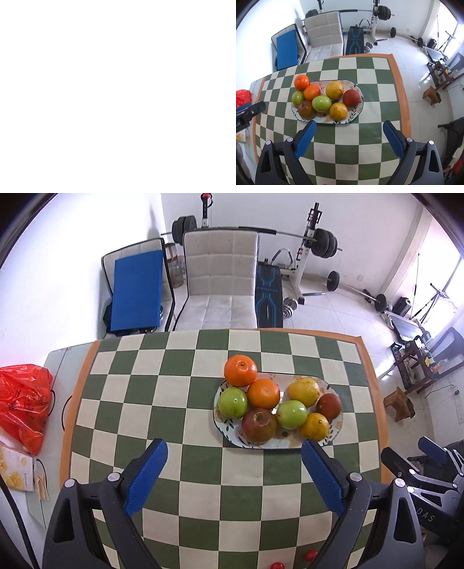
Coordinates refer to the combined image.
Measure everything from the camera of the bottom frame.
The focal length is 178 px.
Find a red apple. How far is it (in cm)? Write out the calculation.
Position in the image: (258, 425)
Edge pixels: (241, 431), (276, 419)
Size in pixels = sqrt((276 - 241)**2 + (431 - 419)**2) = 37 px
Actual size ~ 6.1 cm
Distance from the camera = focal length * actual size / size in pixels = 178 * 6.1 / 37 = 29.3 cm
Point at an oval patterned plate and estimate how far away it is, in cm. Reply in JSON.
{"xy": [336, 424], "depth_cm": 32.2}
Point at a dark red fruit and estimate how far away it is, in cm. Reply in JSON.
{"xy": [328, 406], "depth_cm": 30.5}
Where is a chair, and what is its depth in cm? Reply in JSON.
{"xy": [220, 280], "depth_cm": 85.8}
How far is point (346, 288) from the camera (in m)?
1.797
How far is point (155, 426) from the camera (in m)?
0.334
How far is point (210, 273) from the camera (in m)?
0.821
